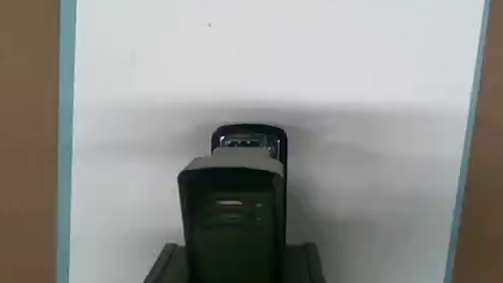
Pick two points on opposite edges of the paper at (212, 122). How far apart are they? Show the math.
True size ≈ 21.2 cm
Endpoints: (72, 117), (467, 132)
Apparent size = √((467 − 72)² + (132 − 117)²) = 395 px
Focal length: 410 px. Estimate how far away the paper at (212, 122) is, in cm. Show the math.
Depth = focal length × true size / apparent size = 410 × 21.2 / 395 = 22.0 cm
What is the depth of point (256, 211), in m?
0.120
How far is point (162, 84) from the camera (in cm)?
21.7
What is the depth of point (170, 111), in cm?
21.8
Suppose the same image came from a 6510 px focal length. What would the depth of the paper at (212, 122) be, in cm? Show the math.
Depth = focal length × true size / apparent size = 6510 × 21.2 / 395 = 349.4 cm
